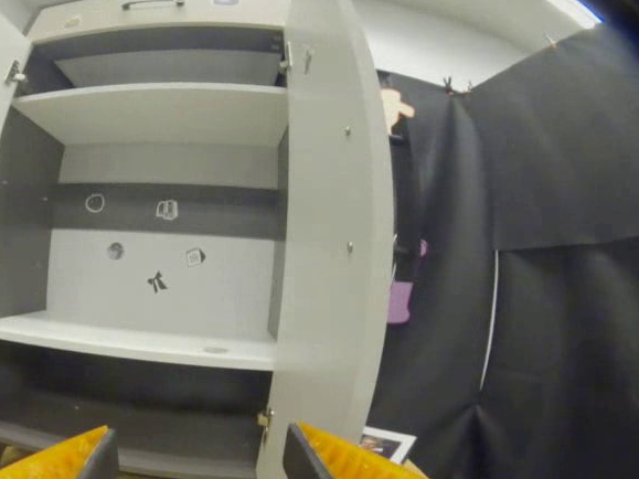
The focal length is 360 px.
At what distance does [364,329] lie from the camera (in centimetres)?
20.2

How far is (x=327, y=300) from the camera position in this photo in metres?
0.278

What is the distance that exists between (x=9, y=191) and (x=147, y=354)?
0.403 m

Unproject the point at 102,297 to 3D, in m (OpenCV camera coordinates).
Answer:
(-0.450, 0.131, 0.626)

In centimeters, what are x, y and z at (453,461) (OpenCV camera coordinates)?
(58.2, 83.5, 99.8)

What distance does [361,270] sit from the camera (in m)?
0.221

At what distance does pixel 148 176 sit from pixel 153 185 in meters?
0.029

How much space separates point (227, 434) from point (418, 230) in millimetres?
826

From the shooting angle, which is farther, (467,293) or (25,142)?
(467,293)

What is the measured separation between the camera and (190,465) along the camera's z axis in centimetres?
42.1

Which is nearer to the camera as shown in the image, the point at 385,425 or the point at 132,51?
the point at 132,51

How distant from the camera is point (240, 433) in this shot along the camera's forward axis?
57.6 centimetres

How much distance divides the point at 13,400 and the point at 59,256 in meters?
0.371

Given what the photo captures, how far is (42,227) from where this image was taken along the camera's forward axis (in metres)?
0.560

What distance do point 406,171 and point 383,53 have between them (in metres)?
0.658

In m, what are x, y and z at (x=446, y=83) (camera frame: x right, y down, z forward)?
(0.592, -0.734, 1.292)

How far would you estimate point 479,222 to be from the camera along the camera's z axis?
112.3 cm

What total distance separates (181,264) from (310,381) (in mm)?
498

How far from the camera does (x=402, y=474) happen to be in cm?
9.4

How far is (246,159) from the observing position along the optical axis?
2.440 feet

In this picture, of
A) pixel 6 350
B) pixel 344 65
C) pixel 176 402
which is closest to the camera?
pixel 344 65

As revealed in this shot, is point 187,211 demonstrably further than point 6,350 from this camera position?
Yes

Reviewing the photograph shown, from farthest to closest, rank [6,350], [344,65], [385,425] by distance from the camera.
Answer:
[385,425] > [6,350] > [344,65]
